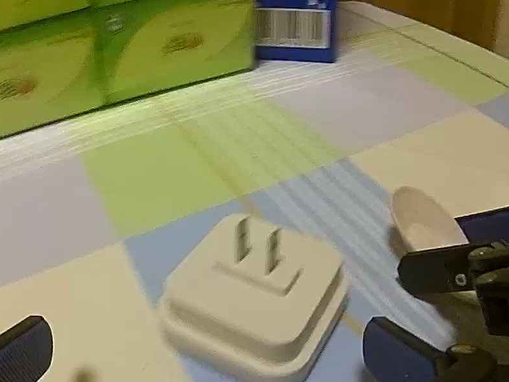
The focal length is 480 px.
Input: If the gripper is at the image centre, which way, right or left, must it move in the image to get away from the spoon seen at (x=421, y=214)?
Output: Left
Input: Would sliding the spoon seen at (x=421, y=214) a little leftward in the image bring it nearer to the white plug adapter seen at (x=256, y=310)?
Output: Yes
